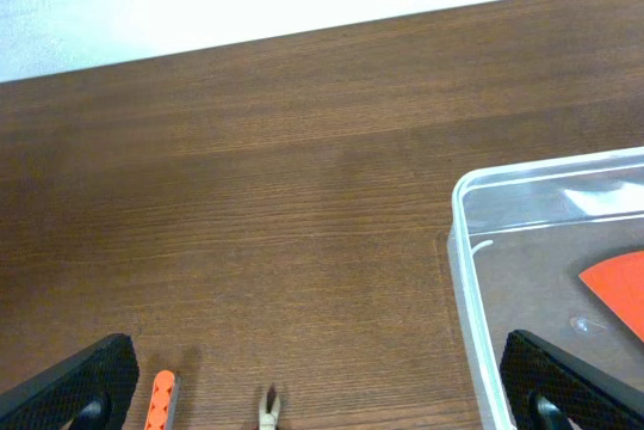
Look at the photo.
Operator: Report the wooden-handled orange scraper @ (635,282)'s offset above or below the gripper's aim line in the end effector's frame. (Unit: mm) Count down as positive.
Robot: 101
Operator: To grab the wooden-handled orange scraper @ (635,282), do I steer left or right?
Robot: right
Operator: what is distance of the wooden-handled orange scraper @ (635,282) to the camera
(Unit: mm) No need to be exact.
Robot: 291
